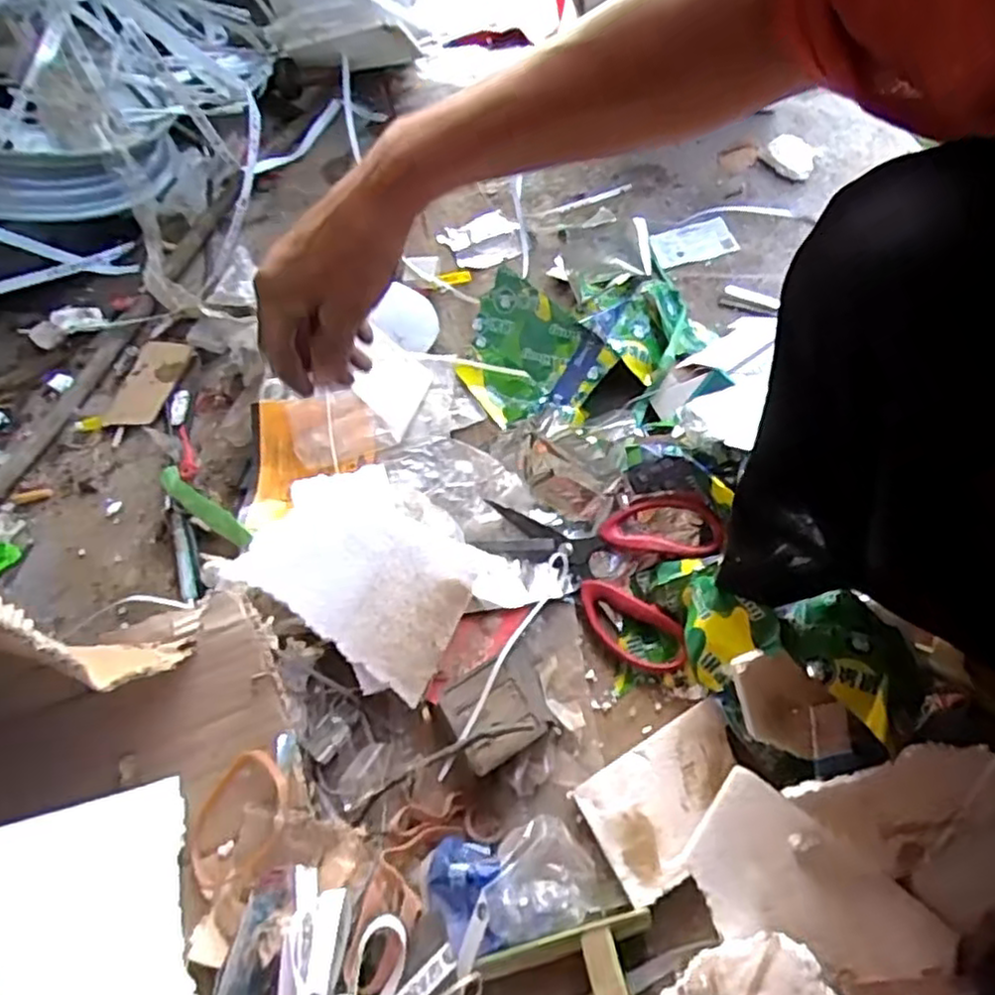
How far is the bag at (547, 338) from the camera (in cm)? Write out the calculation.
Opposite edges: (480, 297), (605, 377)
Real span ≈ 14.2 cm
Span in the image = √((605 - 480)² + (377 - 297)²) = 148 px
Focal length ≈ 700 px
Depth = focal length · real span / span in the image = 700 · 14.2 / 148 = 67.2 cm
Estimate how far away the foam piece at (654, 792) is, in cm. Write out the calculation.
Opposite edges: (601, 850), (734, 757)
Real span ≈ 11.6 cm
Span in the image = √((734 - 601)² + (850 - 757)²) = 162 px
Depth = focal length · real span / span in the image = 700 · 11.6 / 162 = 50.1 cm
